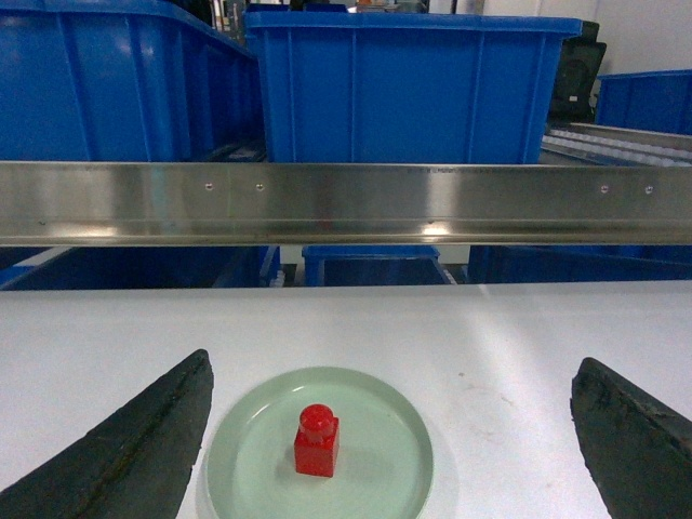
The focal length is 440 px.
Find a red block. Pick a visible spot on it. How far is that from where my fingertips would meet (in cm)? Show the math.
Where the fingertips would meet: at (393, 364), depth ~ 10.1 cm
Red block: at (316, 444), depth ~ 32.7 cm
Ahead = object depth - fingertip depth = 32.7 - 10.1 = 22.6 cm
Right of the fingertips ~ -3.8 cm
Down from the fingertips ~ 11.2 cm
Distance = sqrt(ahead**2 + right**2 + down**2) = sqrt(22.6**2 + (-3.8)**2 + 11.2**2) = 25.5 cm
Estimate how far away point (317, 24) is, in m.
0.42
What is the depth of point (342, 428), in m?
0.38
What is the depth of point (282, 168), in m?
0.47
